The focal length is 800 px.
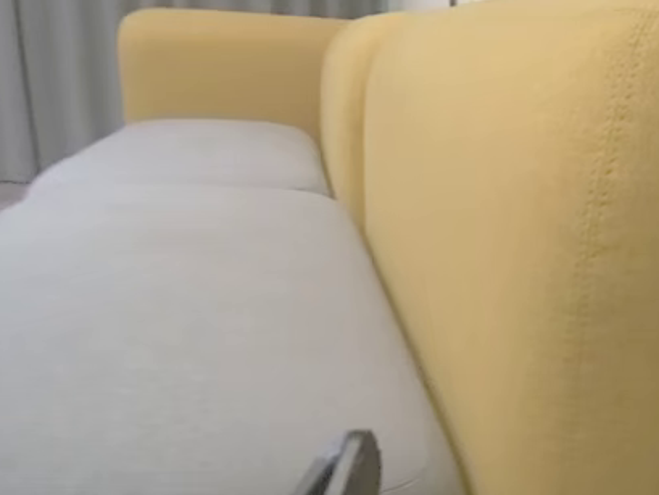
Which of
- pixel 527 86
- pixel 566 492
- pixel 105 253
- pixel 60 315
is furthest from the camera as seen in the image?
pixel 105 253

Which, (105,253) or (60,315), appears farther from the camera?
(105,253)

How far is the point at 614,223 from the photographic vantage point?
44.8 cm

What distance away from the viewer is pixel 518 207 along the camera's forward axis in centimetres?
53.4

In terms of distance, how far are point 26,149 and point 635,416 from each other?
3.586m

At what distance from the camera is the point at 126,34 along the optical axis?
9.375ft

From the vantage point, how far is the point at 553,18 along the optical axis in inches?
22.60

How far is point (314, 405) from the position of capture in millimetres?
642

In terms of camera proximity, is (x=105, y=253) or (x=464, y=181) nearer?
(x=464, y=181)

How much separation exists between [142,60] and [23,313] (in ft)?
6.974

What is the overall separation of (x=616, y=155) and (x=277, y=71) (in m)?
2.409

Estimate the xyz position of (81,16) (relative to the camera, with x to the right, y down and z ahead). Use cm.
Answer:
(-93.9, -88.5, 365.3)

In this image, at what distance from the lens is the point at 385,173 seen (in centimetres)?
122.9

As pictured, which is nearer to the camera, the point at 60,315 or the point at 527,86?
the point at 527,86

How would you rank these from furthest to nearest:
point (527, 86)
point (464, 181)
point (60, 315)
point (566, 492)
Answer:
point (60, 315)
point (464, 181)
point (527, 86)
point (566, 492)

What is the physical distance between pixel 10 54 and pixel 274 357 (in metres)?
3.260

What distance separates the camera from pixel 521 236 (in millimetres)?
524

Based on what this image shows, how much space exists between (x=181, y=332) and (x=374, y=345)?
6.92 inches

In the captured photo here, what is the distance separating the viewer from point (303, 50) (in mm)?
2766

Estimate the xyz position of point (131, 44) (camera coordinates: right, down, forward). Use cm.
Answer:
(-58.8, -61.5, 283.7)

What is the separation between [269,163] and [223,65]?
99.7 cm

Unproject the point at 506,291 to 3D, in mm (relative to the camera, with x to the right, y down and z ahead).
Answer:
(121, 28, 547)

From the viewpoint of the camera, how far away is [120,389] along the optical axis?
0.658 meters
